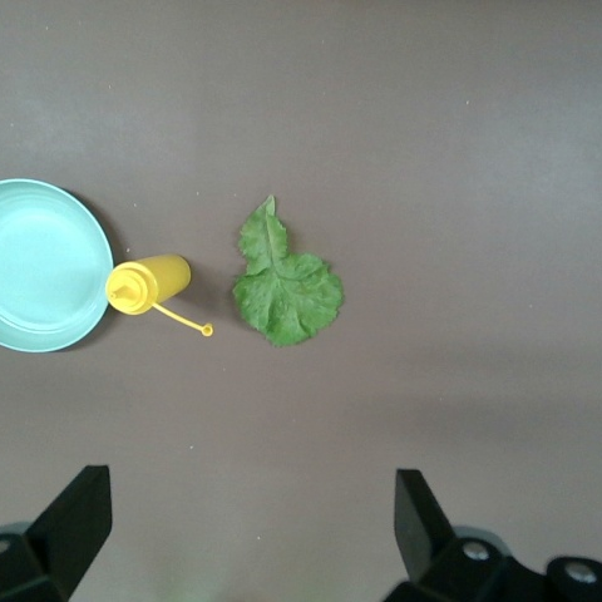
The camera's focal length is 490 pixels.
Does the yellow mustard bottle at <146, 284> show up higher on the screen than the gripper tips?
Yes.
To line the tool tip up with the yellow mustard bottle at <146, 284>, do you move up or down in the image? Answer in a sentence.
For the fingers to point right at the yellow mustard bottle at <146, 284>, the wrist-cam view says move up.
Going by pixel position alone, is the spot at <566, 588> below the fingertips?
Yes.
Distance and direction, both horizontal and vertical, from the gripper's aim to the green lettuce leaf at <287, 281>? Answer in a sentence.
The horizontal and vertical correction to target the green lettuce leaf at <287, 281> is 13 millimeters right and 38 millimeters up.
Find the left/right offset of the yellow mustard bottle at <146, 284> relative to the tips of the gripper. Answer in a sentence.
With respect to the gripper tips, the lateral displacement of the yellow mustard bottle at <146, 284> is 112 millimeters left.
